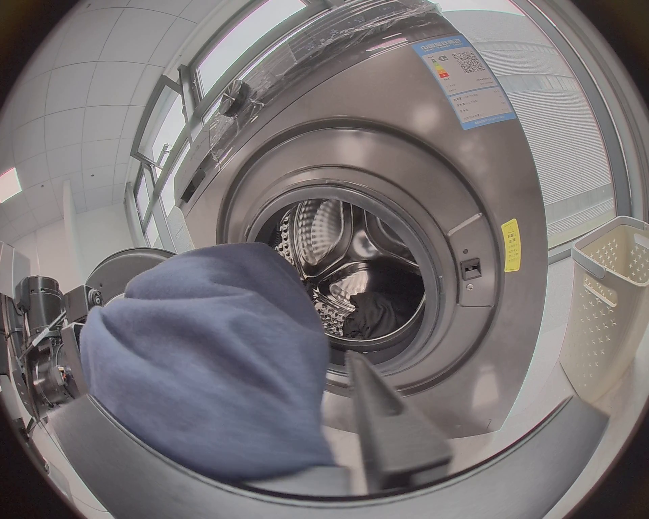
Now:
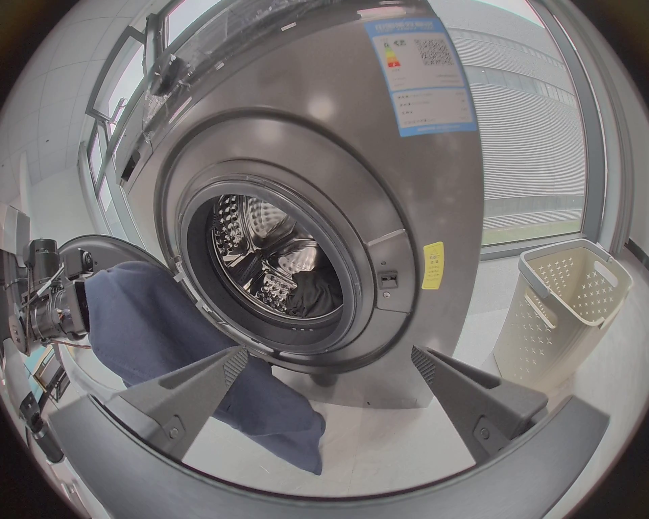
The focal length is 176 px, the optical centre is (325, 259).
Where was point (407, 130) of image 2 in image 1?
[467, 124]
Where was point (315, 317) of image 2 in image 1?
[381, 336]
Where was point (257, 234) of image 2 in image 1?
[307, 262]
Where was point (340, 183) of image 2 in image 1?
[417, 177]
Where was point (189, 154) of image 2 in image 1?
[260, 167]
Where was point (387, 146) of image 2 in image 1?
[453, 139]
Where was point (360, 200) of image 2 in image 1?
[437, 190]
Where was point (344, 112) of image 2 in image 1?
[412, 115]
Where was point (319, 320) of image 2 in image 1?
[387, 339]
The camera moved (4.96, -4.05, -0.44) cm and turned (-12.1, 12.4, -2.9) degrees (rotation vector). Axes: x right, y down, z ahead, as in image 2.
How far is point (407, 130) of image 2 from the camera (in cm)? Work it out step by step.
In image 1: (467, 124)
Lens distortion: too large to triangulate
Estimated depth ≈ 11.2 cm
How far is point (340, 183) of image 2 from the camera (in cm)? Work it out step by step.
In image 1: (417, 177)
Lens distortion: too large to triangulate
Estimated depth ≈ 15.4 cm
